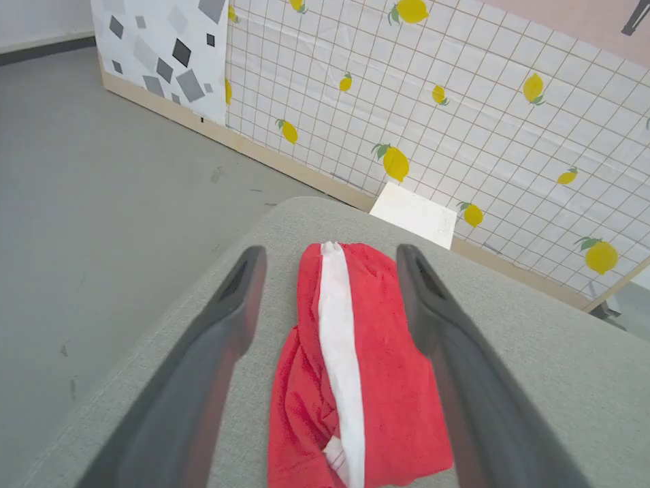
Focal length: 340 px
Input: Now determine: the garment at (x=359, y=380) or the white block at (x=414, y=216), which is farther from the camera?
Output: The white block.
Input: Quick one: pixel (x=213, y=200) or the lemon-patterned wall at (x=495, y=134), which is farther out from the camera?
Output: Pixel (x=213, y=200).
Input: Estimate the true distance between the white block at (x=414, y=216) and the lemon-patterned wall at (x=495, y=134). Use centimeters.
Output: 27.1 cm.
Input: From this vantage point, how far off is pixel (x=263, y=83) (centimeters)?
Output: 93.5 cm.
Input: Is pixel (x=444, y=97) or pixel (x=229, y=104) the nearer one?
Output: Pixel (x=444, y=97).
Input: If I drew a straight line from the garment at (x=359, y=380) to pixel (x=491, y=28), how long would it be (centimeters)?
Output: 75.2 cm.
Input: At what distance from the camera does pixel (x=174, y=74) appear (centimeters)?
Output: 103.9 cm.
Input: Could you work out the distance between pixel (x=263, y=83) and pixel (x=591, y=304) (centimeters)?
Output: 112.9 cm.
